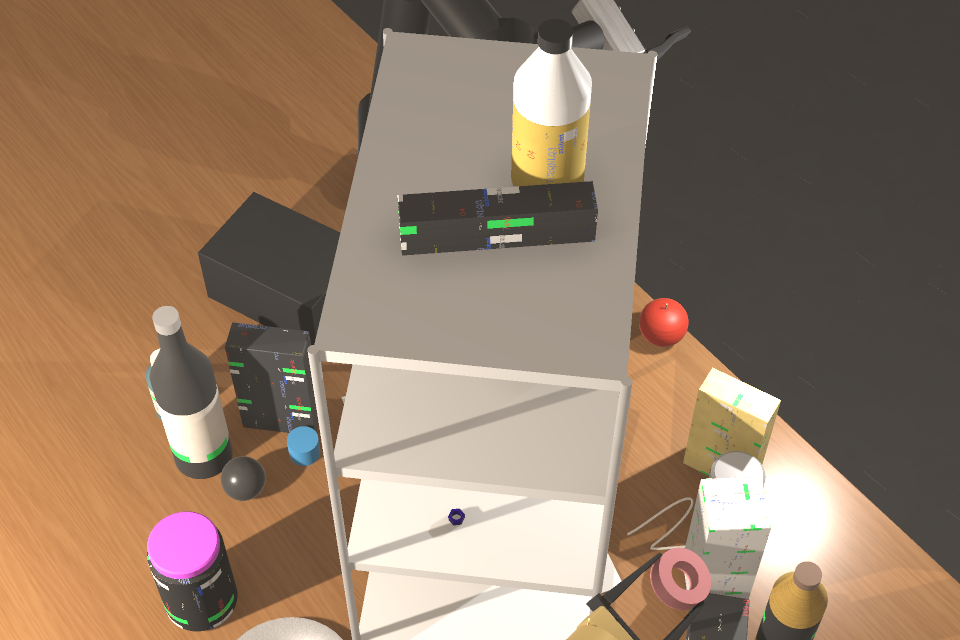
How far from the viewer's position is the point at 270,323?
2081 millimetres

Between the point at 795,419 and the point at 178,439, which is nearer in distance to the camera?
the point at 178,439

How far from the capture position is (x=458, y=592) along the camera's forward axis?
183.3 cm

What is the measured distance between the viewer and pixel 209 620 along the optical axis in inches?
70.74

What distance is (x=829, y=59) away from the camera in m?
3.601

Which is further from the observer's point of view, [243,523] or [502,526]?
[243,523]

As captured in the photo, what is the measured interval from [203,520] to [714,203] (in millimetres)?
1859

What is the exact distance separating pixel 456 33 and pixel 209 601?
743 millimetres

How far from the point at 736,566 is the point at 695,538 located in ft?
0.189

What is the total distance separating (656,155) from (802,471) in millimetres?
1565

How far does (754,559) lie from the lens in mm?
1741

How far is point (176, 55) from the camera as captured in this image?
2.420 meters

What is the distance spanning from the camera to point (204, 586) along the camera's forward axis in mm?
1732

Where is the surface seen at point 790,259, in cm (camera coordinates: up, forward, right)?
(13.0, 323.1, 66.8)

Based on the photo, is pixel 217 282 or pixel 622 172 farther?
pixel 217 282

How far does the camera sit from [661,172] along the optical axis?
338.1 cm

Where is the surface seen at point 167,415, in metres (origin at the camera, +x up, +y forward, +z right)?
(-0.117, 1.837, -0.382)
